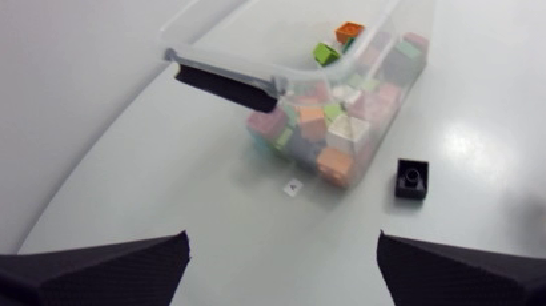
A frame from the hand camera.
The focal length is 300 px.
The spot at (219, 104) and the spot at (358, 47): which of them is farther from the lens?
The spot at (219, 104)
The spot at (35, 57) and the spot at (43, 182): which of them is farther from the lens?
The spot at (43, 182)
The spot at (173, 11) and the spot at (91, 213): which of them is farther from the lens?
The spot at (173, 11)
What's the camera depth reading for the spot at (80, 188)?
45 cm
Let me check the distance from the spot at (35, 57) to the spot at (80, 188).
24 cm
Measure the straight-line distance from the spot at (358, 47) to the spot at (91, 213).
44 cm
